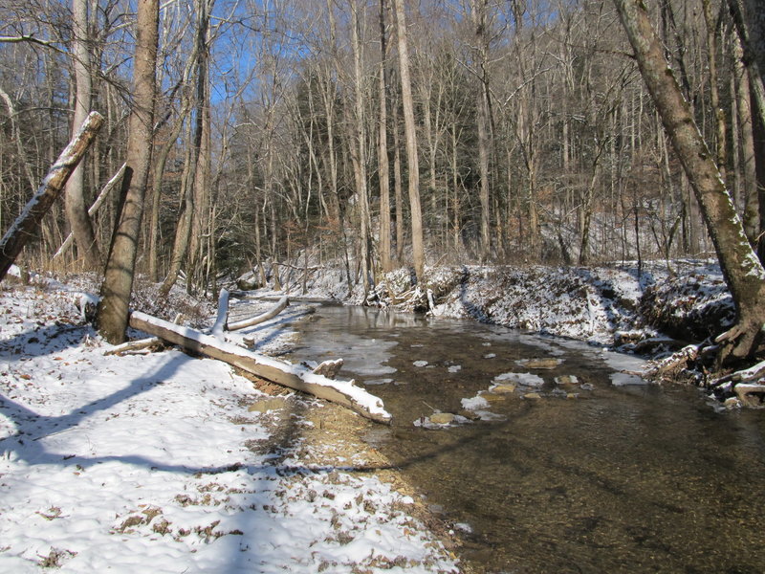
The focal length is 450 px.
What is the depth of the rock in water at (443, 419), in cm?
591.0
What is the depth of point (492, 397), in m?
6.863
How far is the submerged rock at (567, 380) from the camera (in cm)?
767.2
